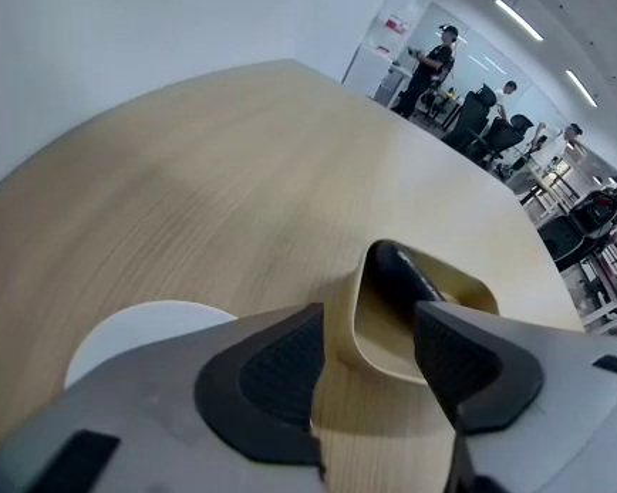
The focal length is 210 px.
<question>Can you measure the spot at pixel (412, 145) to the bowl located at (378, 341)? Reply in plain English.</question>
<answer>Best guess: 47.3 cm.</answer>
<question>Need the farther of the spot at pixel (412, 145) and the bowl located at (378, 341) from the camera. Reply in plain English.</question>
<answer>It's the spot at pixel (412, 145).</answer>
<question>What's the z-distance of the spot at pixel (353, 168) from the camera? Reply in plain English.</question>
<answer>Maybe 30.3 cm.</answer>
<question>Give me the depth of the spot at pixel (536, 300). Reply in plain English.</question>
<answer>The spot at pixel (536, 300) sits about 26.3 cm away.</answer>
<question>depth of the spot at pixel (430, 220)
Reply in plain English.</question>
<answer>It's 29.2 cm away.</answer>
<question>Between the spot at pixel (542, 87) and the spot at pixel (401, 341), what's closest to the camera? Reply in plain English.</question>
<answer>The spot at pixel (401, 341) sits closer.</answer>
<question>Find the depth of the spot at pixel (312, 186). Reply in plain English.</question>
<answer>It's 25.5 cm away.</answer>
